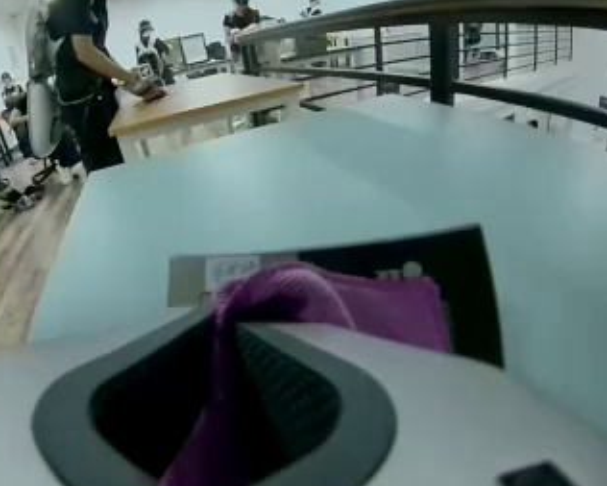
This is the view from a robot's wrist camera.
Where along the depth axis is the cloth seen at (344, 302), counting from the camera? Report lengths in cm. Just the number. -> 12
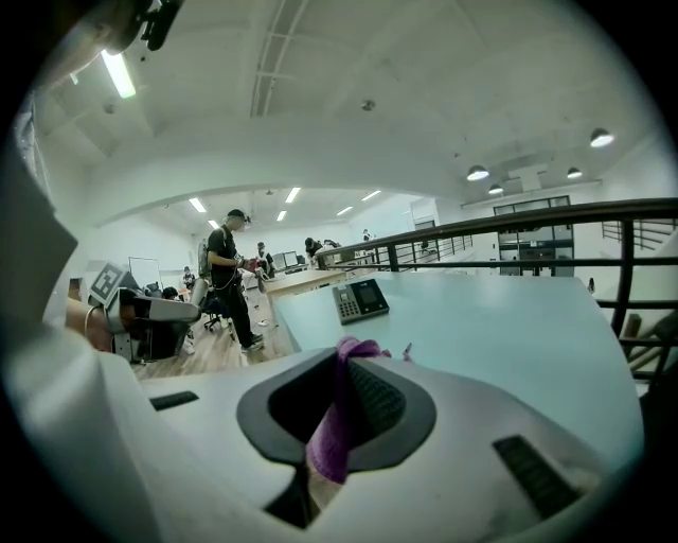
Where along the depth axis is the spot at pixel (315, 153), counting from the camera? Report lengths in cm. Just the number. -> 237
